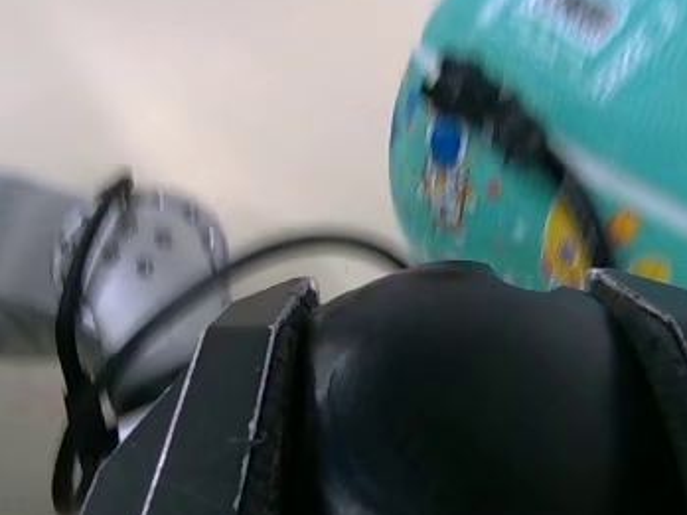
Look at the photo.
Depth check: which is nearer the camera, the surface at (380, 300) or the surface at (449, 123)?
A) the surface at (380, 300) B) the surface at (449, 123)
Answer: A)
is the surface at (216, 462) further away than 10 centimeters from cam
A) No B) Yes
Answer: A)
Is the handle @ (457, 476) less than 3 centimeters out from the lens?
A) Yes B) No
Answer: B)
Find the real distance, not the image one, between the handle @ (457, 476) and the surface at (449, 123).
A) 19.5 centimeters B) 5.1 centimeters C) 10.0 centimeters
Answer: A)
Which has the larger depth value, the surface at (425, 198) or the surface at (628, 249)?
A) the surface at (425, 198) B) the surface at (628, 249)
Answer: A)
What's the range from the camera to the surface at (362, 377)?
A) 39.8 centimeters B) 22.5 centimeters C) 12.8 centimeters D) 7.2 centimeters
Answer: D)
In this picture, how far from the camera is the surface at (622, 437)?
A) 6.9 centimeters B) 12.7 centimeters
Answer: A)
What distance is there between the surface at (425, 198) and the surface at (362, 377)?
A) 6.5 centimeters B) 3.7 centimeters C) 11.4 centimeters D) 19.9 centimeters
Answer: D)
